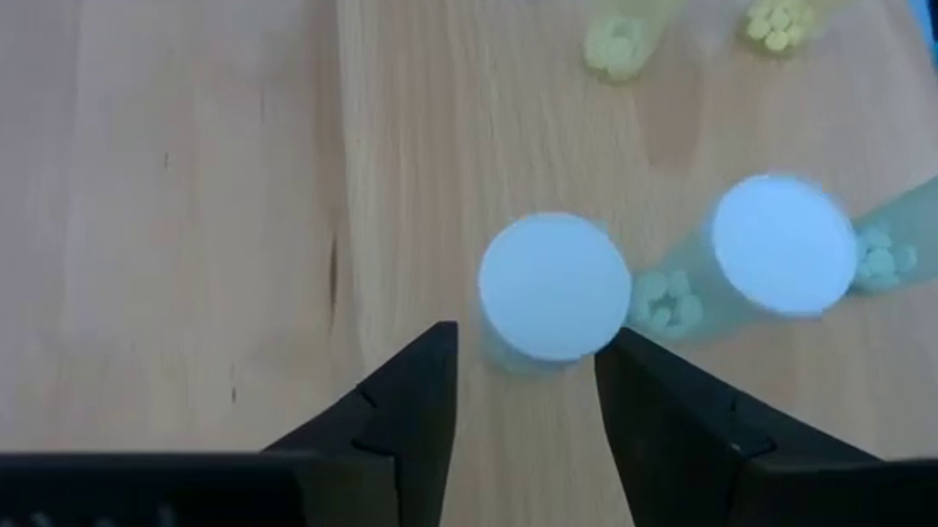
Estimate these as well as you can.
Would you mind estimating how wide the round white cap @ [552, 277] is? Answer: 2.6 cm
